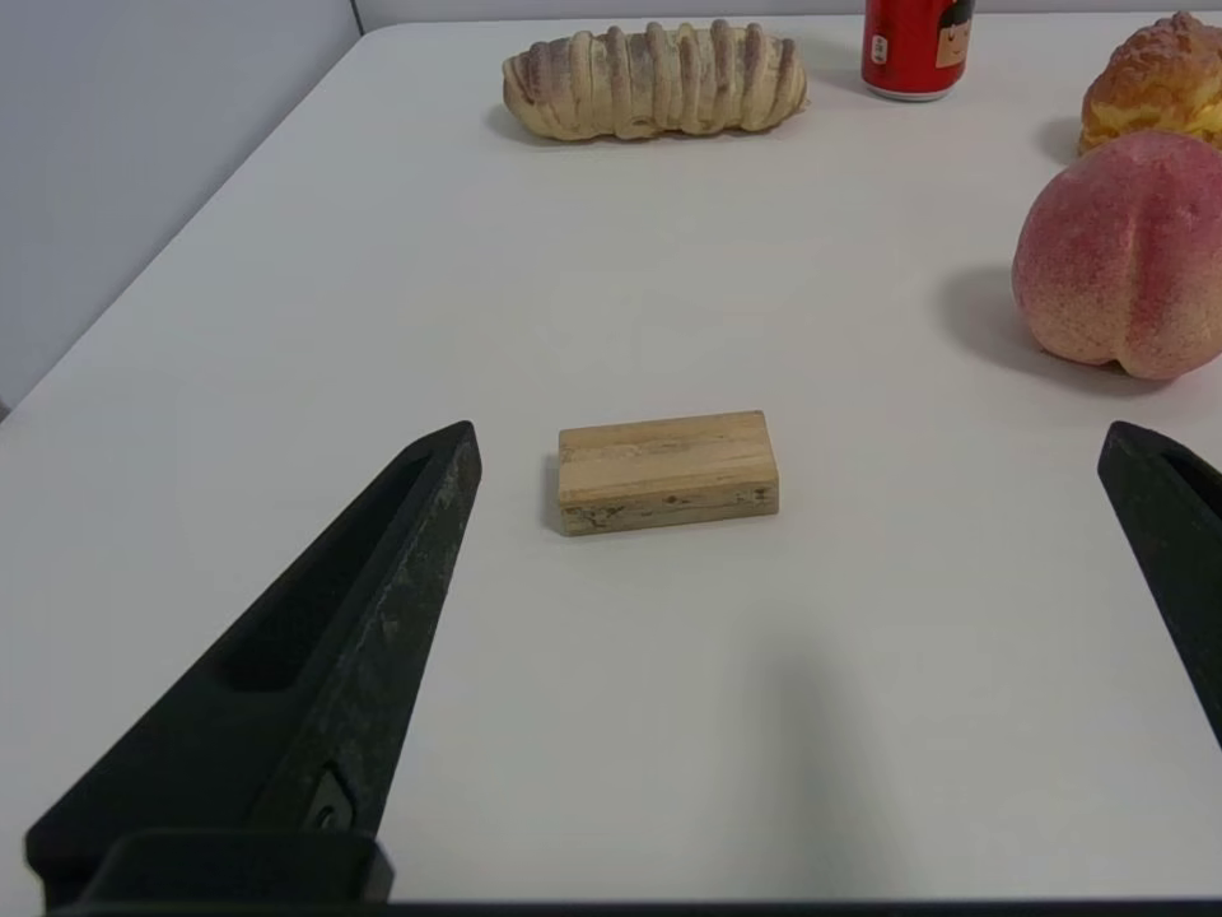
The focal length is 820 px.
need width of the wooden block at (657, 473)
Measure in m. 0.030 meters
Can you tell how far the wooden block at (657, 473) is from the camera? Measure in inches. 9.0 inches
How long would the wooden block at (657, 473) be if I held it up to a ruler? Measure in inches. 2.4 inches
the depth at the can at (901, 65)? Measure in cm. 43.3 centimeters
